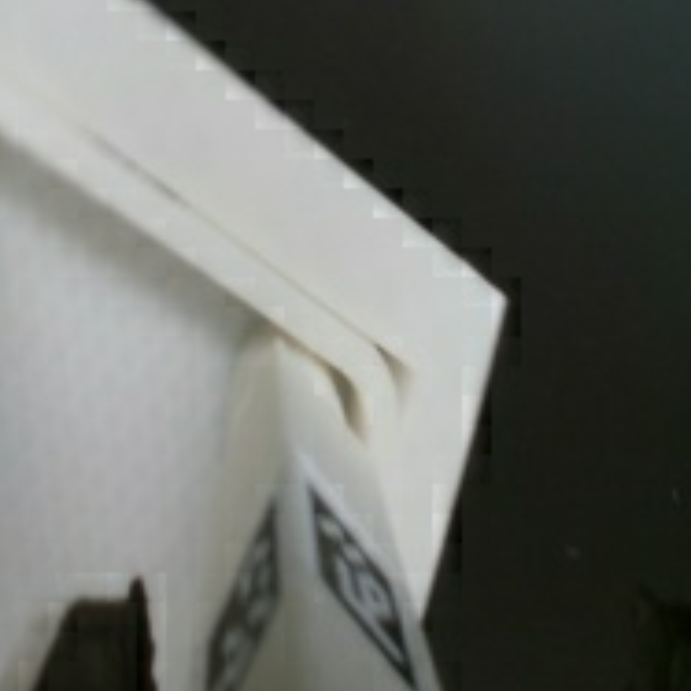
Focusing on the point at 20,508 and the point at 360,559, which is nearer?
the point at 360,559

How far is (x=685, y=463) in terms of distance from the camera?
0.211m

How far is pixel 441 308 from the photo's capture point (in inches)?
6.11

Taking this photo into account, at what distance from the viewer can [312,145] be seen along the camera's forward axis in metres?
0.143

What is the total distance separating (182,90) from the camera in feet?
0.446

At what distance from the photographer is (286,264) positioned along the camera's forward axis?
5.75 inches

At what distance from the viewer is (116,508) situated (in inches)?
6.87

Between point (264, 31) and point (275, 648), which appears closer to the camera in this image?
point (275, 648)

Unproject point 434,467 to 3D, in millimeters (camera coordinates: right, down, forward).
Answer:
(24, 19, 161)

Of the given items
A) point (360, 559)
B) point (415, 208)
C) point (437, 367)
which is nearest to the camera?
point (360, 559)

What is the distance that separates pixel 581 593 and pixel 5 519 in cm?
18.8

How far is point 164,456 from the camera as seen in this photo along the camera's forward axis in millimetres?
175

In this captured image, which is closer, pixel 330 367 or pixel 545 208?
pixel 330 367

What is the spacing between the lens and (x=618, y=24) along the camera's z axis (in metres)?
0.183

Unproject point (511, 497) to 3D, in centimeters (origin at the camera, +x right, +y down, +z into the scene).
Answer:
(5.7, 2.9, 20.0)

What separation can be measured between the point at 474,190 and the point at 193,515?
10.3 centimetres

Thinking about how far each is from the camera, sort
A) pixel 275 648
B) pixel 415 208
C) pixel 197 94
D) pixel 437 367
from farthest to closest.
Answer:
pixel 415 208 → pixel 437 367 → pixel 197 94 → pixel 275 648

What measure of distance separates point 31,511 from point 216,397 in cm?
5.5

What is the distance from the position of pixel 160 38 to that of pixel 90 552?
0.298ft

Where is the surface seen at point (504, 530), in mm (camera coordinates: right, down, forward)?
(55, 36, 201)

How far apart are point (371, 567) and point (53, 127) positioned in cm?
9.1

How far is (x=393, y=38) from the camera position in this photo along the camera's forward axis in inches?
6.71

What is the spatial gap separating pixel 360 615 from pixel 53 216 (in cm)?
11.6
